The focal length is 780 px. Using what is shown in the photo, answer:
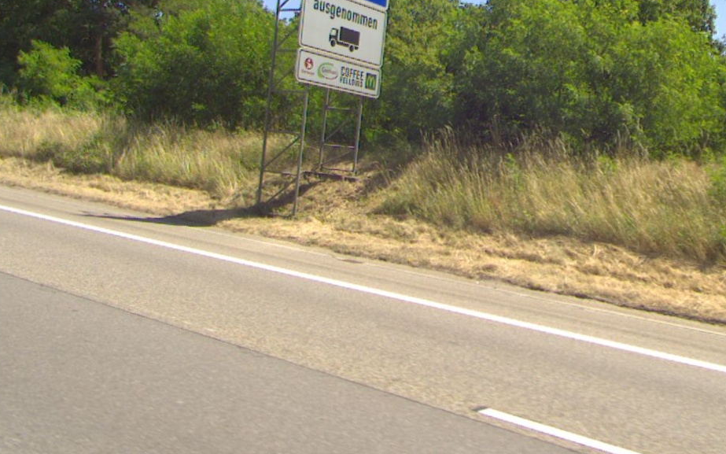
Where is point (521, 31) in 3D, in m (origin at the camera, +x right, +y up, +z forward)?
(3.95, 4.66, 18.76)

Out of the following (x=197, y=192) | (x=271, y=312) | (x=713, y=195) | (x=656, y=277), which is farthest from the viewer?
(x=197, y=192)

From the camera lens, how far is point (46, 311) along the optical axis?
7700 mm

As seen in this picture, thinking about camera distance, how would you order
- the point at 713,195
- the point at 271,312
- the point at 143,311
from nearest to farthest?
the point at 143,311
the point at 271,312
the point at 713,195

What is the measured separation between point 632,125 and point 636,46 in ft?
7.63

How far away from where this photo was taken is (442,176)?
18.6 m

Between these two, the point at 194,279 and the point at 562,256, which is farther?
the point at 562,256

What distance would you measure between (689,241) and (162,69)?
71.8ft

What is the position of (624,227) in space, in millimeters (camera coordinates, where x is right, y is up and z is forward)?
(5198, -17, 14825)

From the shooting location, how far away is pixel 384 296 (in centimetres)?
1110

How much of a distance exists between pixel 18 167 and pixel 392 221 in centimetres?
1659

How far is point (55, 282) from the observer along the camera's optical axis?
368 inches

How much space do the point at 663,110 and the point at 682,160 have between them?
129 cm

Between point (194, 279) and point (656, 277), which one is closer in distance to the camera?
point (194, 279)

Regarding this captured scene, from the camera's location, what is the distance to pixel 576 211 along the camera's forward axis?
1580 cm

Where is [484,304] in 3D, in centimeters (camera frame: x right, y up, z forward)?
(180, -111, 1132)

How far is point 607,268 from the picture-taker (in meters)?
14.1

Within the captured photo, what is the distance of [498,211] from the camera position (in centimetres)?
1683

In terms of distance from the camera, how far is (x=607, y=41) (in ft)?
62.0

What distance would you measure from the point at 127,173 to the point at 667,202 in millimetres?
17216

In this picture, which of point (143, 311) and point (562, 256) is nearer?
point (143, 311)

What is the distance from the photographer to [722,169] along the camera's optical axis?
1421 cm

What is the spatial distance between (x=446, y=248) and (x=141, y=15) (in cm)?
3442
